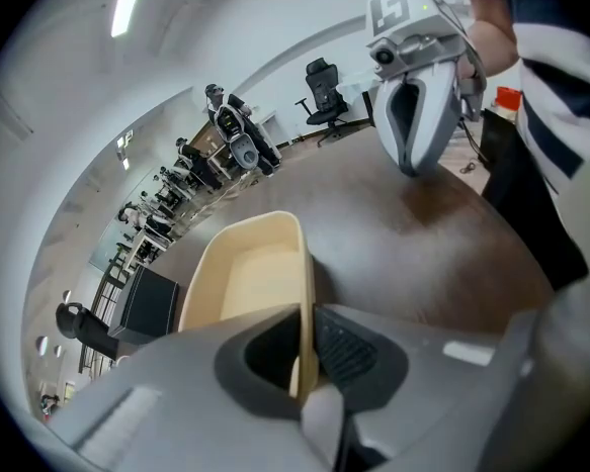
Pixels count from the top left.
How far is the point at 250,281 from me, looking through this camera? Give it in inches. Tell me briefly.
Somewhere near 6.9 in.
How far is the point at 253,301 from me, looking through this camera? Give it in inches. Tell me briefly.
Somewhere near 6.3 in.
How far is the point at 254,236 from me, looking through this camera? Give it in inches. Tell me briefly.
Somewhere near 7.0 in.
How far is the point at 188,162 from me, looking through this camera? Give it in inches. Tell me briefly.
Somewhere near 119.0 in.
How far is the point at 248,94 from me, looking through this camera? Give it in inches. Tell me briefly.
Somewhere near 84.8 in.
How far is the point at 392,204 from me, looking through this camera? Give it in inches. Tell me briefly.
Somewhere near 6.3 in.
